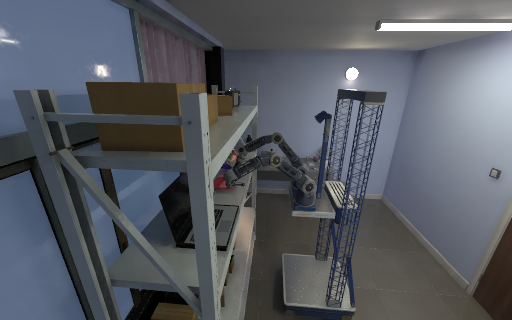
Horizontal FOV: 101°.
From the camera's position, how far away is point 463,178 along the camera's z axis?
2.286 m

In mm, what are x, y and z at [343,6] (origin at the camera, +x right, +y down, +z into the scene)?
(578, -1013, 1399)

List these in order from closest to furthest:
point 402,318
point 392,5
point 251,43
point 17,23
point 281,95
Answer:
1. point 17,23
2. point 392,5
3. point 402,318
4. point 251,43
5. point 281,95

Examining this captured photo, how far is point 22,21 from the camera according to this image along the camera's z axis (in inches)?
27.23

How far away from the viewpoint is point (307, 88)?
134.06 inches

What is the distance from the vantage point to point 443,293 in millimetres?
2170

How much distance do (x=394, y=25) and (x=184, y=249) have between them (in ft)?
7.103

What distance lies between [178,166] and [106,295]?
0.692 metres

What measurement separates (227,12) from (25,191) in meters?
1.563

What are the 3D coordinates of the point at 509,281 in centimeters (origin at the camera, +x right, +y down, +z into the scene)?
(217.0, 104.0, 181.3)

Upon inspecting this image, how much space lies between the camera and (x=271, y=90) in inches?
136.29

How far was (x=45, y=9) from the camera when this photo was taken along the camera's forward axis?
2.488ft

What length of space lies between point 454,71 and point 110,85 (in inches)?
133.39

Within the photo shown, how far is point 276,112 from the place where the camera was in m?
3.574

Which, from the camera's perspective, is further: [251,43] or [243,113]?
[251,43]

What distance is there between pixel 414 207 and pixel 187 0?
361.6cm

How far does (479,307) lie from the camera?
2038mm

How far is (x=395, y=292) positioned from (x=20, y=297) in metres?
2.811

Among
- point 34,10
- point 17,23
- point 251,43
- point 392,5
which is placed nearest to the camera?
point 17,23

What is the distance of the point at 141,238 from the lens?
0.712m

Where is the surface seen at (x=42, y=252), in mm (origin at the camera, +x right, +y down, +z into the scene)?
(-807, 350, 801)

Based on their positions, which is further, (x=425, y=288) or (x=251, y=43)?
(x=251, y=43)
